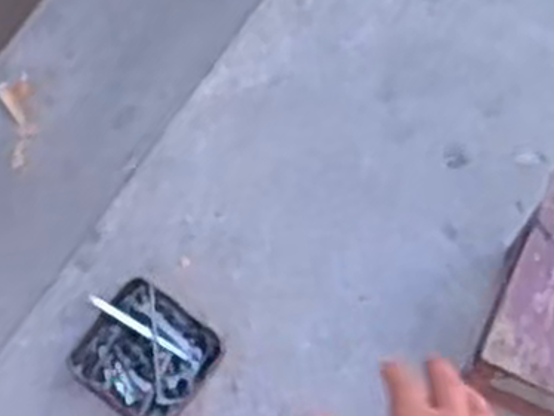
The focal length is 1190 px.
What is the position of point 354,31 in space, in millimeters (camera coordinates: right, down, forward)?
(110, -250, 1684)

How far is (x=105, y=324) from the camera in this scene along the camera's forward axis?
59.77 inches

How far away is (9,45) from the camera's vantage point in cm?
168.2

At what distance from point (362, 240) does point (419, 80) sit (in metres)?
0.248

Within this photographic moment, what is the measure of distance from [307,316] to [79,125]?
1.368 feet

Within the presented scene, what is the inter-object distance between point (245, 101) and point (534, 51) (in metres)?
0.418

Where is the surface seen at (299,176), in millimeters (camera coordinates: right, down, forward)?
(31, -42, 1620)

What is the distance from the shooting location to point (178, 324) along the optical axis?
152.1 centimetres

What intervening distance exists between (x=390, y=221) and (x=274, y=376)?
0.863ft

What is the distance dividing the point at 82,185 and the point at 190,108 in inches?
7.19

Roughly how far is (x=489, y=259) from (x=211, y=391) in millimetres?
404

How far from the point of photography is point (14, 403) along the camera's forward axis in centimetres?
152.3

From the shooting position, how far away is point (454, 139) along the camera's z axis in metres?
1.635

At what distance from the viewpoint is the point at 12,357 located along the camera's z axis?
5.047 feet

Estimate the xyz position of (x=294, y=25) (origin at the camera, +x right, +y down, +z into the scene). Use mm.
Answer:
(24, -258, 1683)

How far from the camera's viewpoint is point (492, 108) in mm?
1650

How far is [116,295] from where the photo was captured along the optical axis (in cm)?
154.1

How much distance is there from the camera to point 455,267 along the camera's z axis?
1573 millimetres
